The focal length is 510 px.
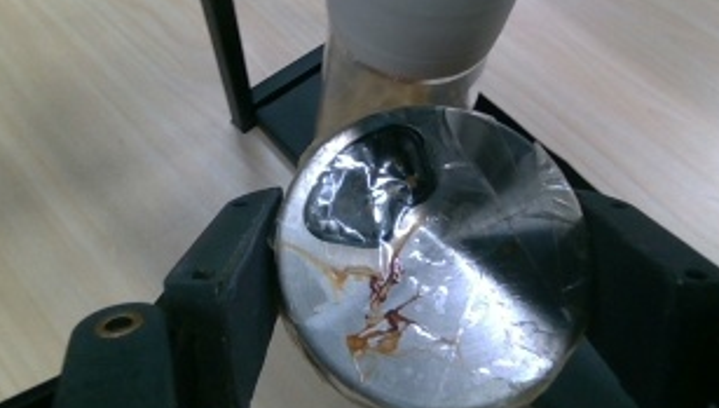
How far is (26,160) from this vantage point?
181 millimetres

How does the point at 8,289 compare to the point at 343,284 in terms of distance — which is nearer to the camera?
the point at 343,284

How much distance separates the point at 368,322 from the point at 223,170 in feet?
0.40

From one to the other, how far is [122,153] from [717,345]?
182 mm

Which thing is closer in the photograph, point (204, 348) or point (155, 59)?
point (204, 348)

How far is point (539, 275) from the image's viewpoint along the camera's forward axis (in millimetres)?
83

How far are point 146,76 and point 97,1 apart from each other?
0.05 meters

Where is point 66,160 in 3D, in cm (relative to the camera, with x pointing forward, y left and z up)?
(18.3, 10.3, 1.5)

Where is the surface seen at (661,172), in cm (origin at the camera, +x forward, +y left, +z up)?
(31.6, -19.2, 2.0)

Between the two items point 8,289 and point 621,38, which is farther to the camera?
point 621,38

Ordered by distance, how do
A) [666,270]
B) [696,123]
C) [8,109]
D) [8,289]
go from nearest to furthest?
[666,270] → [8,289] → [8,109] → [696,123]

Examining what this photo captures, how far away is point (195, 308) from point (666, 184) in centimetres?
32.5

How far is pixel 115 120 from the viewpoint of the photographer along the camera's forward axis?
19.3 centimetres

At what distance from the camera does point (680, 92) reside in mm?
349

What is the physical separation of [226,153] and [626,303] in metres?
0.15

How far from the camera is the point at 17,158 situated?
181mm

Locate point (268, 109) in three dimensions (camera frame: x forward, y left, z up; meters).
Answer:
(0.185, 0.033, 0.034)

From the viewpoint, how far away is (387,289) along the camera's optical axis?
0.271 feet

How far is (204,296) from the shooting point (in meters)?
0.07

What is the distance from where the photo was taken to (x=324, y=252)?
0.09 m

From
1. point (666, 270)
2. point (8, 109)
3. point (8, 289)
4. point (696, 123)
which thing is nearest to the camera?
point (666, 270)

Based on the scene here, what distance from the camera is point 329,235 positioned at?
0.09 m

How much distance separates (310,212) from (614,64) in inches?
13.63
